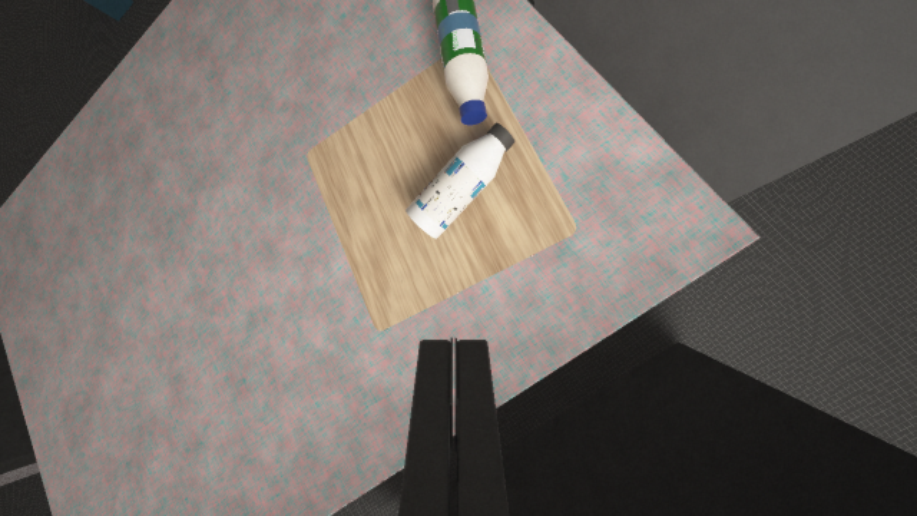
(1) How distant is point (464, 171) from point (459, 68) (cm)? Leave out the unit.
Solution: 11.5
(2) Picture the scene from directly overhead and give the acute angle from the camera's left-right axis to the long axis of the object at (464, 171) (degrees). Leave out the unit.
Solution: 44
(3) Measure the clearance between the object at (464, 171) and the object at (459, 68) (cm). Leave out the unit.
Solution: 1.7
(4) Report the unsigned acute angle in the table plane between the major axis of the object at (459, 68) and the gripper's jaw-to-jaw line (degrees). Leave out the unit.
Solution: 80
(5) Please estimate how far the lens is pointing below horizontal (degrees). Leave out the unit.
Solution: 73
